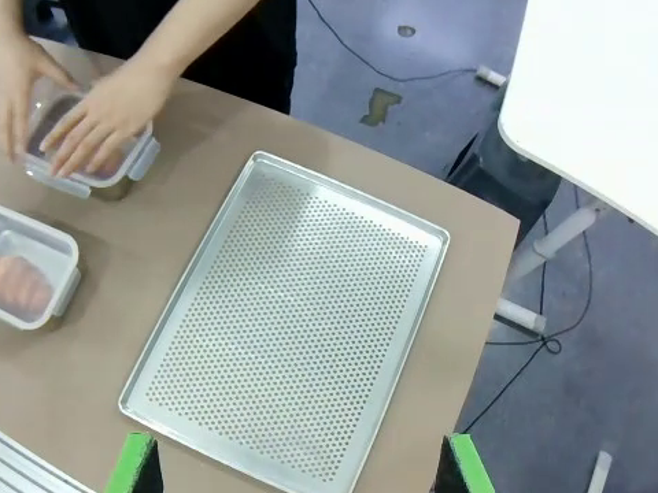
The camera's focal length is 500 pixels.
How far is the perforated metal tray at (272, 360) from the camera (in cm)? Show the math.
Real span ~ 40.7 cm
Edge pixels: (226, 464), (352, 189)
Span in pixels = sqrt((352 - 226)**2 + (464 - 189)**2) = 302 px
Depth = focal length * real span / span in pixels = 500 * 40.7 / 302 = 67.4 cm
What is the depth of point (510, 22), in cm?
202.8
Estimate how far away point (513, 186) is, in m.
1.253
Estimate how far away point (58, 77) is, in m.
0.594
